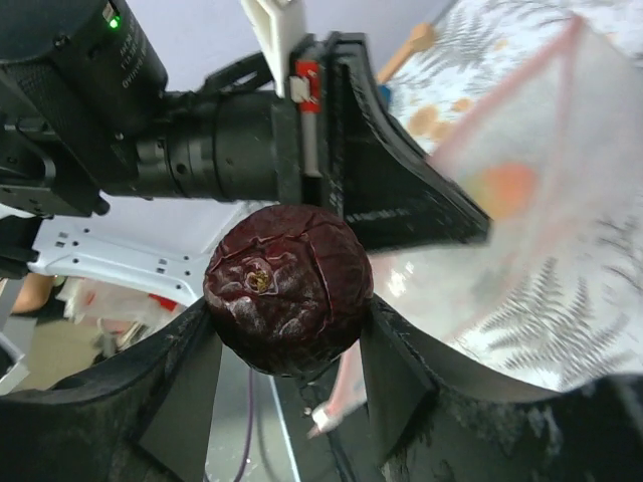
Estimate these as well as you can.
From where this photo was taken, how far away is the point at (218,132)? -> 19.7 centimetres
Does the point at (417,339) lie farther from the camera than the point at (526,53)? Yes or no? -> no
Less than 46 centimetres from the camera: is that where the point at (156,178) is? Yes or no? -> yes
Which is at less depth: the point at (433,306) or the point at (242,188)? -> the point at (242,188)
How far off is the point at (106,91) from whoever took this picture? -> 16.5 centimetres
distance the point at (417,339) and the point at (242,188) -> 13.8 centimetres
